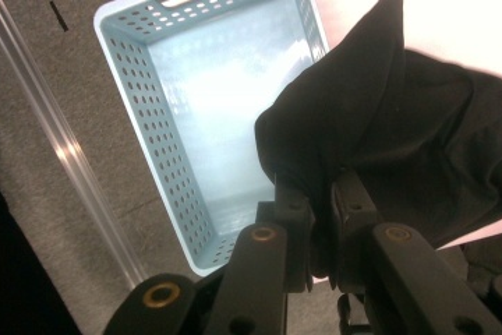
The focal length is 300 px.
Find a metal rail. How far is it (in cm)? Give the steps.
Position in the image: (56, 140)
Endpoints: (53, 148), (74, 136)
Size in pixels = √((74 − 53)² + (148 − 136)²) = 24 px
Real size ≈ 8.7 cm
Depth = focal length × real size / size in pixels = 300 × 8.7 / 24 = 108.8 cm
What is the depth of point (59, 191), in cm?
110.1
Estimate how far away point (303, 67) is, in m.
0.371
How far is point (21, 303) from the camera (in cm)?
99.5
